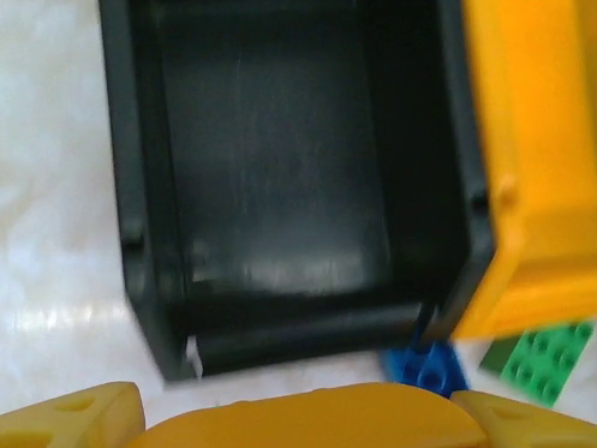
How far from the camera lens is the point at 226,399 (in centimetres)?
21.7

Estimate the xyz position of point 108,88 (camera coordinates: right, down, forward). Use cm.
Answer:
(-5.7, -4.1, 14.2)

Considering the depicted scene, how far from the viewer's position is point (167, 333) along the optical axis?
15.6cm

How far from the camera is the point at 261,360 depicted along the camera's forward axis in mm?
181

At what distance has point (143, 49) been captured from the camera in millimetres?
171

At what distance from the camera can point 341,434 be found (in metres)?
0.070

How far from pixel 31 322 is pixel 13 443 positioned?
0.515 ft

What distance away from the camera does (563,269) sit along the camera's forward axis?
21.7 centimetres

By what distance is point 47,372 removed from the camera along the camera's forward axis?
20.6 centimetres

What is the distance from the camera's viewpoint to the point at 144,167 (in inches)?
5.74

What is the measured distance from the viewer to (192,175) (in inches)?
8.62

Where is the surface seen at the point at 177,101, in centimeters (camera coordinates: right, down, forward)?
(-5.7, -5.7, 22.0)

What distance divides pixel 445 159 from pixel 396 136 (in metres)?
0.043

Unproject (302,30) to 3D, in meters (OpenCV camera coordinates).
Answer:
(0.002, -0.094, 0.232)

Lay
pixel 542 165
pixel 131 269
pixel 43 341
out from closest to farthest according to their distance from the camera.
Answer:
1. pixel 131 269
2. pixel 43 341
3. pixel 542 165

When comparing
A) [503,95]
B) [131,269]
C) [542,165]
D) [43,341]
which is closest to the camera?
[131,269]

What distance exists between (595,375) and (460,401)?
8.26 inches

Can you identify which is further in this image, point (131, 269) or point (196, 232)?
point (196, 232)

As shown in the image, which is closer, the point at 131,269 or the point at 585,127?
the point at 131,269

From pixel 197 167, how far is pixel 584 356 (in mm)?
221

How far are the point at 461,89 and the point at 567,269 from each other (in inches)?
4.34

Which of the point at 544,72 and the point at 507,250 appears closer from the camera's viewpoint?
the point at 507,250

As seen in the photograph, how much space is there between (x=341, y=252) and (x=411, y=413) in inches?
6.03
